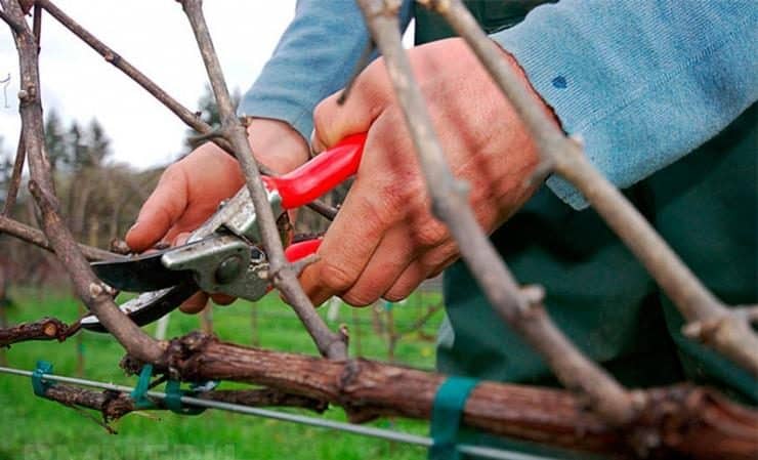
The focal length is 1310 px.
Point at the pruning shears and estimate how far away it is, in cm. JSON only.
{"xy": [226, 243], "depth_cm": 70.4}
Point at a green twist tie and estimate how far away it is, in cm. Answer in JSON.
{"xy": [142, 388], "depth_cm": 61.0}
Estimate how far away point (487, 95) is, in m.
0.64
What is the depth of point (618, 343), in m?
0.80
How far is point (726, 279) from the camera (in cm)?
71.7
